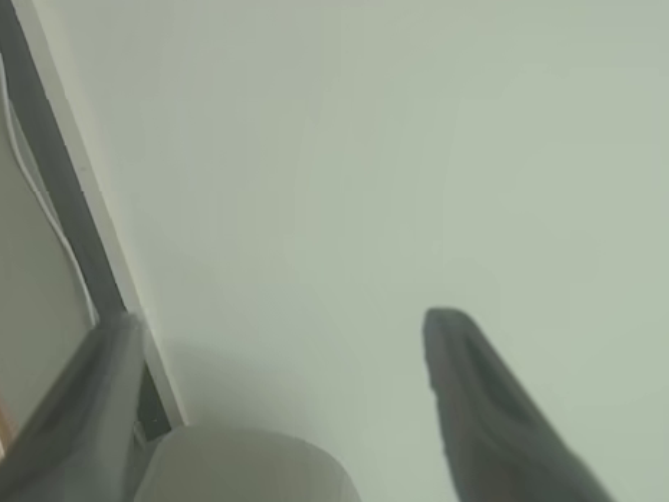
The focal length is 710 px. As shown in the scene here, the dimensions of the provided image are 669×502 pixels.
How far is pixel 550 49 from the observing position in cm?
67.8

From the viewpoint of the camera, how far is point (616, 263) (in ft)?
2.555

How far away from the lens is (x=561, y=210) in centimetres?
75.9

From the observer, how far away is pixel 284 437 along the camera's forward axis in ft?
2.706

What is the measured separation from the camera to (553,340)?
2.764 feet

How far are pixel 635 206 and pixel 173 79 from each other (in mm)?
504

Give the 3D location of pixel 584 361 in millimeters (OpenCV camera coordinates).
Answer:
(302, 133, 849)

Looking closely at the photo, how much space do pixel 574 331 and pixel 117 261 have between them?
563mm

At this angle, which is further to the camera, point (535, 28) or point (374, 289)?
point (374, 289)

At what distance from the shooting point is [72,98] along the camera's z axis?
2.568 feet

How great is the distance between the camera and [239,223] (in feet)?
2.730

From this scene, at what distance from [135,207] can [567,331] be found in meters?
0.534

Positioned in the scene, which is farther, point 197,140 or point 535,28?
point 197,140

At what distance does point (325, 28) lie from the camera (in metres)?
0.700

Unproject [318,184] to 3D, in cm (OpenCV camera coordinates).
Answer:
(-1.5, -7.4, 78.9)

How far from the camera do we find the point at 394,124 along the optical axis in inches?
29.13

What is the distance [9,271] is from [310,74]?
1.282 ft

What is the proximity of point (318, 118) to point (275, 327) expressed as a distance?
29.0cm

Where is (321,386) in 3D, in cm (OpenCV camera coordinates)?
(-1.4, 18.2, 93.9)

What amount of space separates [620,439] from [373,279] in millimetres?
386

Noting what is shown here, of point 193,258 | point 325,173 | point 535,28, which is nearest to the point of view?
point 535,28

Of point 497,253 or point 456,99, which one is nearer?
point 456,99

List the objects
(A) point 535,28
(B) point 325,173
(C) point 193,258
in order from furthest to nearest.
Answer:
(C) point 193,258 → (B) point 325,173 → (A) point 535,28
